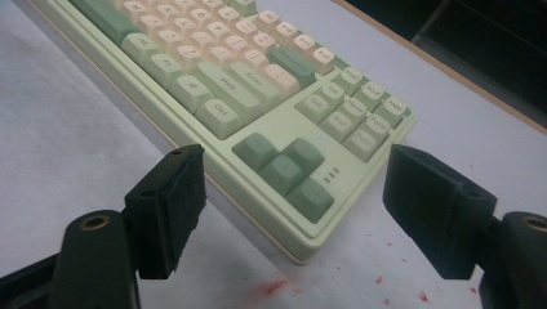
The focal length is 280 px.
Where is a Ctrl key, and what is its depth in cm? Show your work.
Location: (217, 116)
Endpoints: (205, 104), (232, 131)
Span in the image = √((232 − 205)² + (131 − 104)²) = 38 px
Actual span ≈ 2.1 cm
Depth = focal length × actual span ÷ span in the image = 280 × 2.1 ÷ 38 = 15.5 cm
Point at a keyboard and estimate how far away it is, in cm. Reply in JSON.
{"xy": [240, 86], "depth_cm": 17.2}
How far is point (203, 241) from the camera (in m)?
0.136
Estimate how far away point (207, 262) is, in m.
0.131
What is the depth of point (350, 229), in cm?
16.7
